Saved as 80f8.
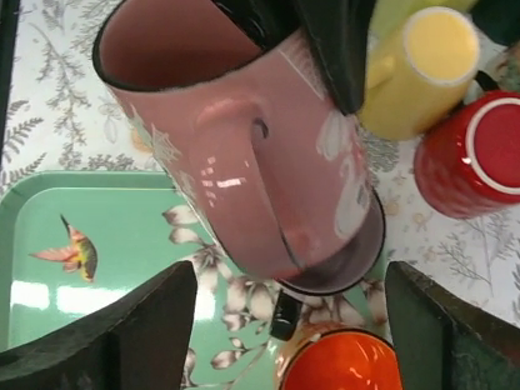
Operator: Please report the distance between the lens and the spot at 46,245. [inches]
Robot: 15.6
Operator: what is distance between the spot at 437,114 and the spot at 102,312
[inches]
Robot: 12.3
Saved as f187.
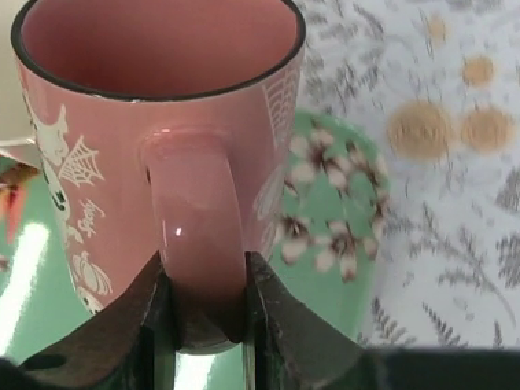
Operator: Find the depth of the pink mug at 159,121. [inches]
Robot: 5.1
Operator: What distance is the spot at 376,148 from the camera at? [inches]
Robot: 13.7
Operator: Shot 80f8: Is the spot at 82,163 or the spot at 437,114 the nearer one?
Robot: spot at 437,114
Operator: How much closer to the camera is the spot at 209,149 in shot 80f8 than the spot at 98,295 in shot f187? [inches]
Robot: 1.6
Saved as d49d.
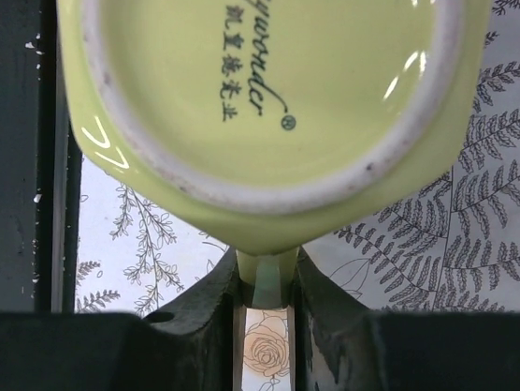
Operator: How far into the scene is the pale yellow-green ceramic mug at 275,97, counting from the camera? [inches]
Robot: 2.8
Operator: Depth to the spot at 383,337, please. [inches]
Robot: 1.2
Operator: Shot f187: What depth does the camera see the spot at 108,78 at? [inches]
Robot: 7.5
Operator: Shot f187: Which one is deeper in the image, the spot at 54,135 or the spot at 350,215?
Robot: spot at 350,215
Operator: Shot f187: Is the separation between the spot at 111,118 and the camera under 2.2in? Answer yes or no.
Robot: no
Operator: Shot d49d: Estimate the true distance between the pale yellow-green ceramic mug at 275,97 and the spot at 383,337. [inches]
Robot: 2.0
